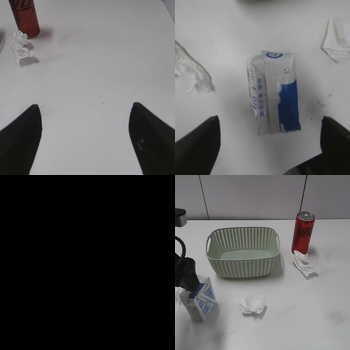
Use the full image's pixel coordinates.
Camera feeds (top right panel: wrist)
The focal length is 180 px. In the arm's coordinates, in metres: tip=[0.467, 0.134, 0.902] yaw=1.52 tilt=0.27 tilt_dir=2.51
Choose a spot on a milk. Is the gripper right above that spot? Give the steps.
Milk: pixel (274, 96)
Spot straight below the gripper: (264, 115)
Gap right in the image ≈ 0.007 m
Gap up in the image ≈ 0.016 m
Image right, in the arm's axes = (cos(yaw), sin(yaw)) = (cos(1.52), sin(1.52)) = (0.051, 0.999)
Image up, in the arm's axes = (-sin(yaw), cos(yaw)) = (-0.999, 0.051)
Move = gap right × image right + gap up × image up = 0.007 × (0.051, 0.999) + 0.016 × (-0.999, 0.051) = (-0.016, 0.008) m
Goal = tip + move = (0.467, 0.134) + (-0.016, 0.008) = (0.451, 0.142) m
Length of the move = √((-0.016)² + 0.008²) = 0.018 m
Lined up (within 0.02 m)? 0.018 < 0.02, so yes
